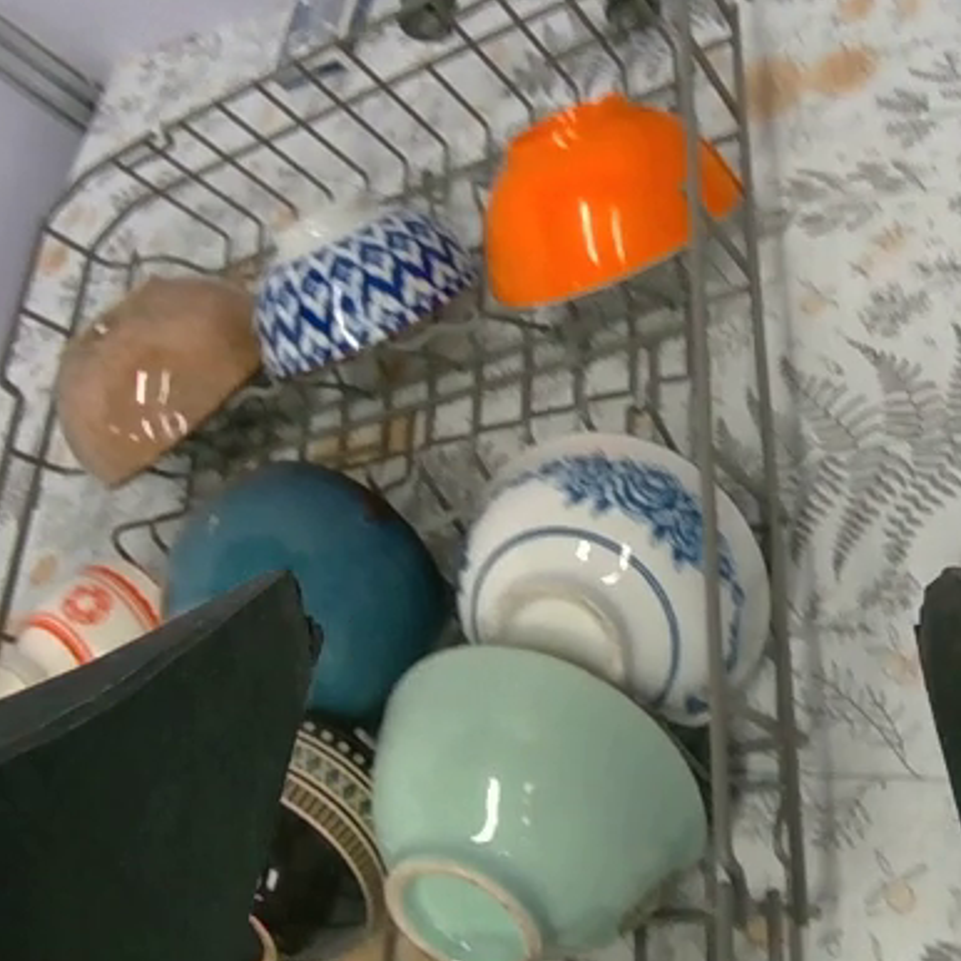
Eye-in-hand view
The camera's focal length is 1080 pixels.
Does the pale green bowl at (539, 800) have a width above 20 centimetres?
Options: Yes | No

No

Horizontally, relative to the pale green bowl at (539, 800), is the brown bowl at (163, 357) left or right in the picture?
Options: left | right

left

Moving the brown bowl at (163, 357) toward the pale green bowl at (539, 800): up or down, as seen in the picture?
Options: up | down

down

